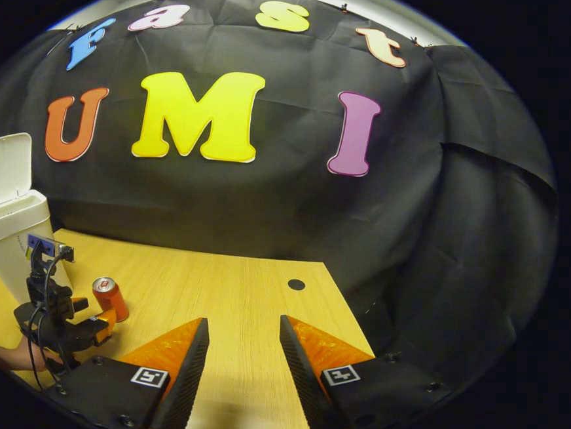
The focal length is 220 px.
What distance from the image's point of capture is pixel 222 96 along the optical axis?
425 millimetres

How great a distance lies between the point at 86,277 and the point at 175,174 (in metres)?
0.451

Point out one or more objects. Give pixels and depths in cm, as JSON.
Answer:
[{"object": "black cloth wall", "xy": [251, 200], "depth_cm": 56.9}]

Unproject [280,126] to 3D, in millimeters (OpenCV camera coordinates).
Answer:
(-3, -252, 492)

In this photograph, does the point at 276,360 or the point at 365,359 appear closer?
the point at 365,359

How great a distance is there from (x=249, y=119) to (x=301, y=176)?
21.8 cm

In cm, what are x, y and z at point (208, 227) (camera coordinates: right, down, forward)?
(-22.8, 4.5, 59.2)

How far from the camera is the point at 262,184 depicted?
0.549m

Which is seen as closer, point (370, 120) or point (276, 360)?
point (276, 360)

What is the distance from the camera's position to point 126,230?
538 mm

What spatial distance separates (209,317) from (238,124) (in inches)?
21.08

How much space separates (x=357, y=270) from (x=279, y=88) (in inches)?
29.21

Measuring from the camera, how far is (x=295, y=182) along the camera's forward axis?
56.7cm

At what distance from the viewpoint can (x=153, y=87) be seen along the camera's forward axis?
366 mm

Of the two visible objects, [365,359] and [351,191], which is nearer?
[365,359]

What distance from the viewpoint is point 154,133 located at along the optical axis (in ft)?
1.390

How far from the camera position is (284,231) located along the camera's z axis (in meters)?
0.644

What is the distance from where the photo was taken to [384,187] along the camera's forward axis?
625 mm
